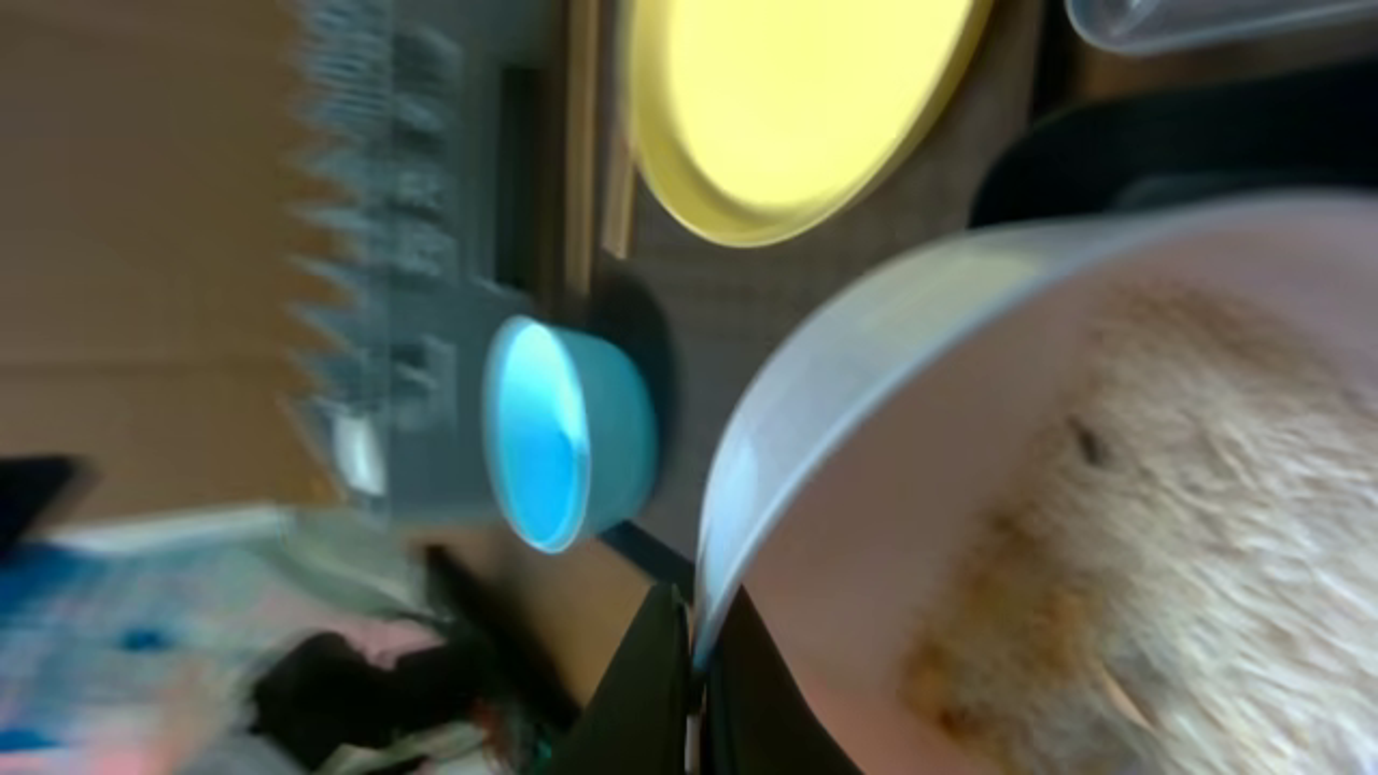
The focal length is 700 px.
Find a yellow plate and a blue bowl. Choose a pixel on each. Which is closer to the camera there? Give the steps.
Yellow plate: pixel (786, 89), depth ≈ 26.5 cm
Blue bowl: pixel (556, 466), depth ≈ 40.4 cm
Depths: 26.5 < 40.4
Closer: yellow plate
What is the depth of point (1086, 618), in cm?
13.6
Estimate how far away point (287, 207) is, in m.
0.878
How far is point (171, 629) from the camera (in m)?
0.897
